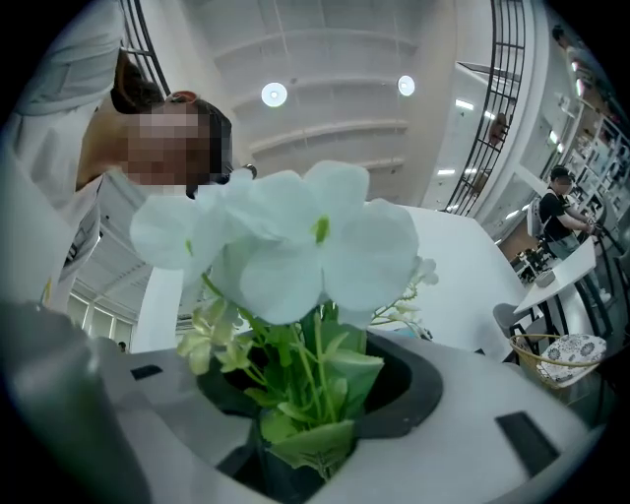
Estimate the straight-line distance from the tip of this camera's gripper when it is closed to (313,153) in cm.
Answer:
527.7

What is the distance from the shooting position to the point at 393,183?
5.247 m

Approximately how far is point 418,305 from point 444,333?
37.4 centimetres

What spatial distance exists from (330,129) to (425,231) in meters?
4.100

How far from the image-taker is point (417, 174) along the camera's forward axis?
4.430 meters

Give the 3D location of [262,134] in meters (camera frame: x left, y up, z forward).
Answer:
(1.571, 3.371, 3.440)

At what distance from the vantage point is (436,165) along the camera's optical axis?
3.780 metres

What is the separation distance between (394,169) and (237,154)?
17.655 ft

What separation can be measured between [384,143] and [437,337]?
572.6 centimetres

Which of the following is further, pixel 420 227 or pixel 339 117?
pixel 339 117

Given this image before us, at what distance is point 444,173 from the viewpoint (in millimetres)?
4089

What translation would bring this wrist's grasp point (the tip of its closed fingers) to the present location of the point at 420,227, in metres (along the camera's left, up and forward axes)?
(-1.462, 0.405, 1.740)

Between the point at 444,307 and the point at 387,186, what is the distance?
5.453m

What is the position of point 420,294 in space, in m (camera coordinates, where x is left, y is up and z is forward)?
(-1.046, -0.427, 1.308)

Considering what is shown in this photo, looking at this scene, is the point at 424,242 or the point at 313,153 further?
the point at 313,153

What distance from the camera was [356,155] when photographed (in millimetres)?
4514

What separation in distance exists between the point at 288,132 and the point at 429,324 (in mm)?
5189

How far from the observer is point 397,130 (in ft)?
12.773

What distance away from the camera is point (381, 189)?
17.816 feet

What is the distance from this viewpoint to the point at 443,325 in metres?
1.086

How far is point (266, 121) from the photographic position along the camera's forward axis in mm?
3195

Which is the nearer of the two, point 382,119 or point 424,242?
point 424,242

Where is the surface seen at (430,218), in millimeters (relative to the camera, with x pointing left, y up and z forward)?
(-1746, 538, 1953)
